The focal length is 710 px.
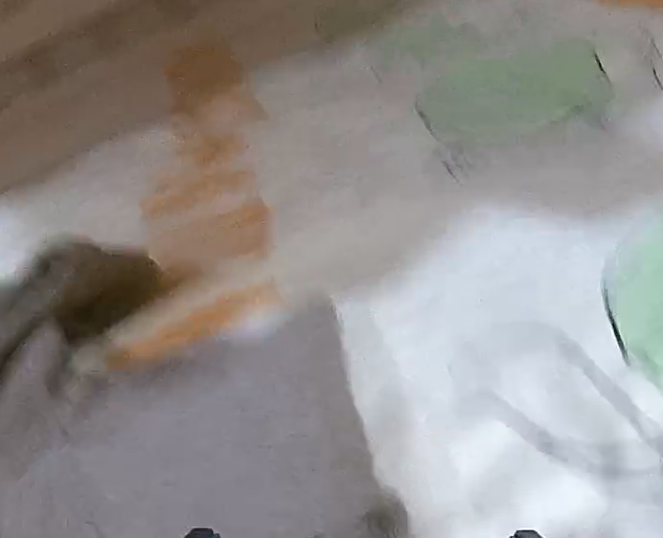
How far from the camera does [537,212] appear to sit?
0.963ft

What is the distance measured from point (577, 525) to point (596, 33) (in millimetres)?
388

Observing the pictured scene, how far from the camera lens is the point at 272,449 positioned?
20.8 cm

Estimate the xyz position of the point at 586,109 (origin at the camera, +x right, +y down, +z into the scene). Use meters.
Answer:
(0.141, -0.093, 0.377)

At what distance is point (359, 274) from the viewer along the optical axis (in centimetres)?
30.4

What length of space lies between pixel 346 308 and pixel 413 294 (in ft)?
0.096

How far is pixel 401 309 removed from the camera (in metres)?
0.269

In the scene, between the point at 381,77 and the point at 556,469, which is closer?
the point at 556,469

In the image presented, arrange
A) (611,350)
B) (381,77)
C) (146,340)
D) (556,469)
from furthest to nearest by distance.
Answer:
(381,77) > (146,340) > (611,350) > (556,469)

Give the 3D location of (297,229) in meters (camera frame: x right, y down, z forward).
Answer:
(-0.018, -0.021, 0.373)

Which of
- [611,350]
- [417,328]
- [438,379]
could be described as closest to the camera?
[611,350]

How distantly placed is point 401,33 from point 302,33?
0.223 metres

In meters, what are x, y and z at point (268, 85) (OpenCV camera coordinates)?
(-0.065, -0.191, 0.723)

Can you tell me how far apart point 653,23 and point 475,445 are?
35.8cm

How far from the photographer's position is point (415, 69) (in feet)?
1.820

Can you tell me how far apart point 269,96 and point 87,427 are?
0.476m

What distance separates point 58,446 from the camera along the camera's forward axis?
26.9 cm

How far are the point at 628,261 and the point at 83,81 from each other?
98.5cm

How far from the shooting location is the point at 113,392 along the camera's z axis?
0.947ft

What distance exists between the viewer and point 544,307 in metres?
0.232

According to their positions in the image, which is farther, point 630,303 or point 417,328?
point 417,328

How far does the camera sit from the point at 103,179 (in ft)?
2.074

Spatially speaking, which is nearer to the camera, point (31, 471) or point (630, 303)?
point (630, 303)
